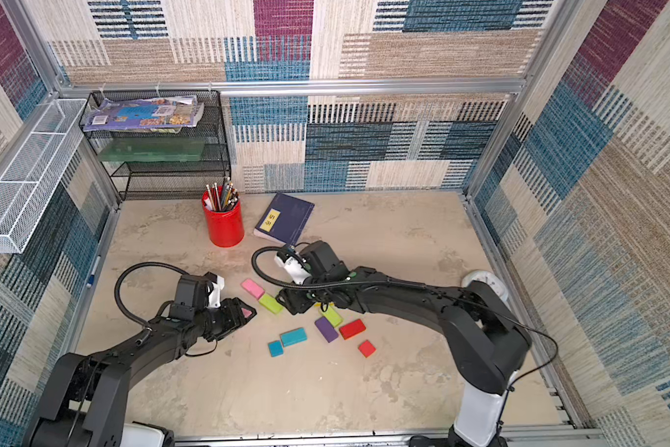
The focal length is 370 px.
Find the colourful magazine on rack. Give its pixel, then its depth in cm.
(155, 113), 84.5 cm
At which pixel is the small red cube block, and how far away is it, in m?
(365, 347), 0.908 m
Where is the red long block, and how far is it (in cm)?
(356, 326), 93.6 cm
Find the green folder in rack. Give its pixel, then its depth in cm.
(117, 150), 101.7 cm
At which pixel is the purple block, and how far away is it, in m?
(322, 324), 0.939 m
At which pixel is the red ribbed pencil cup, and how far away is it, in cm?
(225, 228), 108.1 cm
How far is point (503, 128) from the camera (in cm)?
105.8
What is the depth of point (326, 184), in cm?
125.4
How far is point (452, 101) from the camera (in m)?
1.028
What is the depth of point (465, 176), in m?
1.242
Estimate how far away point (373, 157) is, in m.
1.177
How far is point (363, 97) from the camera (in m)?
1.013
